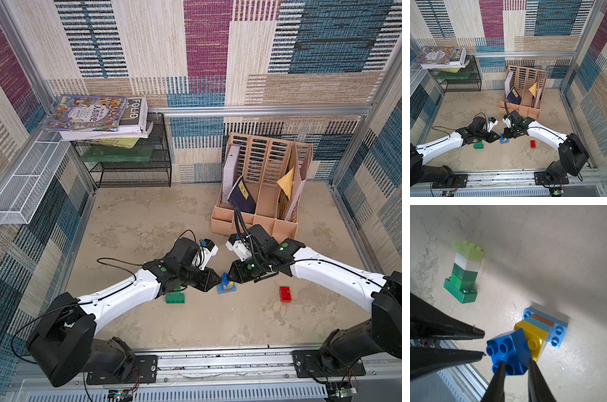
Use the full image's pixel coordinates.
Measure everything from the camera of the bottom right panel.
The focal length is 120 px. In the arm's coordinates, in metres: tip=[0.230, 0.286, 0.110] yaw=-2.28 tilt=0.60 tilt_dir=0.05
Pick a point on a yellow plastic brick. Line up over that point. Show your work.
Yellow plastic brick: at (533, 334)
Where the gripper would land: (518, 369)
Gap right in the image ≈ 0.005 m
Gap up in the image ≈ 0.023 m
Image right, in the arm's axes = (cos(yaw), sin(yaw)) = (cos(-2.28), sin(-2.28)) = (-0.651, -0.759)
Image up, in the arm's axes = (-sin(yaw), cos(yaw)) = (0.759, -0.651)
Move = gap right × image right + gap up × image up = 0.005 × (-0.651, -0.759) + 0.023 × (0.759, -0.651) = (0.014, -0.019) m
New position = tip + move = (0.230, 0.286) + (0.014, -0.019) = (0.244, 0.267) m
Length of the move = √(0.014² + (-0.019)²) = 0.024 m
Already lined up (within 0.02 m)? 0.024 ≥ 0.02, so no
